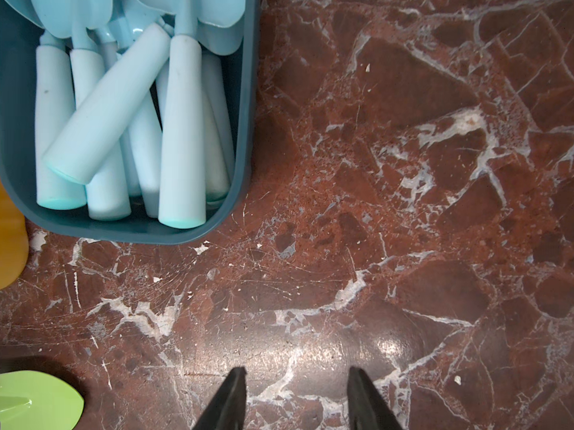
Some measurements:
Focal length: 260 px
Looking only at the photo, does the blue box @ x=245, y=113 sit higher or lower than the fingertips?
In the photo, the blue box @ x=245, y=113 appears higher than the fingertips.
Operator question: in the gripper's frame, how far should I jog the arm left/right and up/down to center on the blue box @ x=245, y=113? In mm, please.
The gripper should go 31 mm to the left and 74 mm up.
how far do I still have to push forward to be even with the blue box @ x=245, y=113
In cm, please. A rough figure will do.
10 cm or so.
